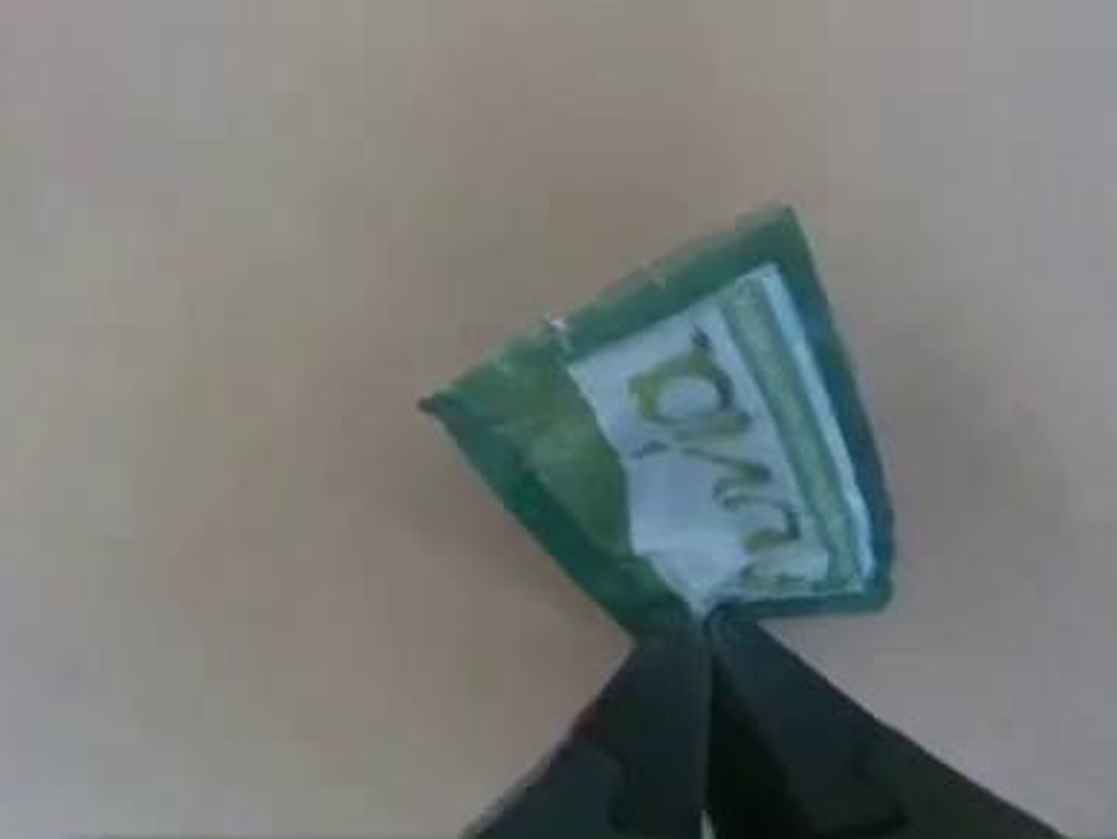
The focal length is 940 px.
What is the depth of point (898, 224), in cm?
9.7
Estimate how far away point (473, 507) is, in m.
0.103
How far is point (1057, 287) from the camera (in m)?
0.100
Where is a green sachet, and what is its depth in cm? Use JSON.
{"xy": [658, 423], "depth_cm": 9.7}
